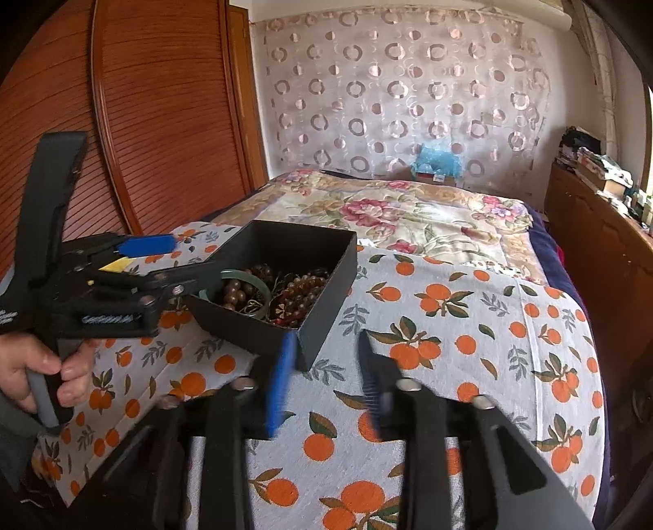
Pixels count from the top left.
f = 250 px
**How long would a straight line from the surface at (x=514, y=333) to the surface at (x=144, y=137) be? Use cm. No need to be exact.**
113 cm

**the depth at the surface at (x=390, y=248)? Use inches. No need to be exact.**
31 in

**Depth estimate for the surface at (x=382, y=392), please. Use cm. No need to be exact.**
8 cm

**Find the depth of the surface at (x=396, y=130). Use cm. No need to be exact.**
164 cm

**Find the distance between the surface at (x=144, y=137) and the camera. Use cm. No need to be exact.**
65 cm

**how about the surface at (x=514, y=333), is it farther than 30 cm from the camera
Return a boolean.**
False

